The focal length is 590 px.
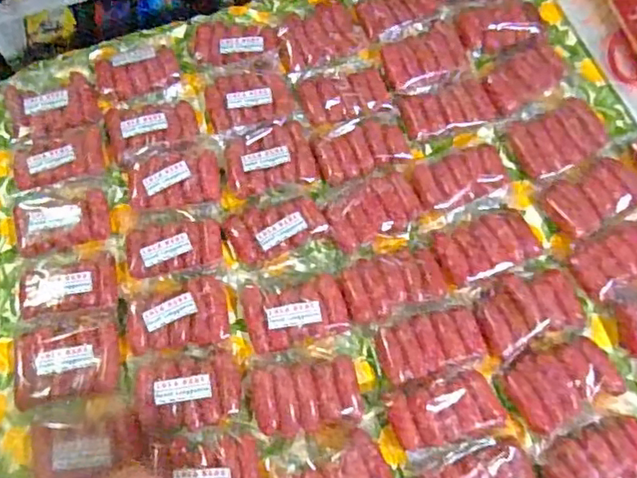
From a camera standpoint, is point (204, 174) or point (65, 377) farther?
point (204, 174)

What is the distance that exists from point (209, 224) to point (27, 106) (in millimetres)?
341

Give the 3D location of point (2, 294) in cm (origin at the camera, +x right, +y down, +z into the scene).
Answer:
(-43.2, 7.6, 77.0)

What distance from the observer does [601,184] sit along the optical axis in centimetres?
86.1

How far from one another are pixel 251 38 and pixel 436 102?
29.9 cm

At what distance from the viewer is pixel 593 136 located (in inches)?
34.83

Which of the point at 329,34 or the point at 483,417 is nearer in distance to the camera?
the point at 483,417

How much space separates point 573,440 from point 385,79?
0.530 m

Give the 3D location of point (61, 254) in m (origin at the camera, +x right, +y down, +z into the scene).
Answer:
(-0.356, 0.021, 0.781)

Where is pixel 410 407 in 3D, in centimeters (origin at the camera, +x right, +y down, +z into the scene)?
(10.4, 19.6, 76.5)

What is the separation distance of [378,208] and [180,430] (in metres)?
0.386

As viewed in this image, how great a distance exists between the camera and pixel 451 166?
2.842 feet

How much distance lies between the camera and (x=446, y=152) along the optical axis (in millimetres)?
890

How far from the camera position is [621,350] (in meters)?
0.820

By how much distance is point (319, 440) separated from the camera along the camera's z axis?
75.9cm

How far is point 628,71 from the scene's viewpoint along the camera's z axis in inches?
36.82

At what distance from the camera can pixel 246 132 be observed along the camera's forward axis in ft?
2.821

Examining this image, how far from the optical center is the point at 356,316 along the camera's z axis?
0.806 m

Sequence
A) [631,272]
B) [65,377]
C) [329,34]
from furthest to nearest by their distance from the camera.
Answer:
[329,34]
[631,272]
[65,377]

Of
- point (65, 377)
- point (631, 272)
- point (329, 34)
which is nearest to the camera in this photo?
point (65, 377)

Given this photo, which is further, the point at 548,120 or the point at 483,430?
the point at 548,120

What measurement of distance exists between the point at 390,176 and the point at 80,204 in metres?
0.441

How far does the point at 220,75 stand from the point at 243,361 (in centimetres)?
43.1
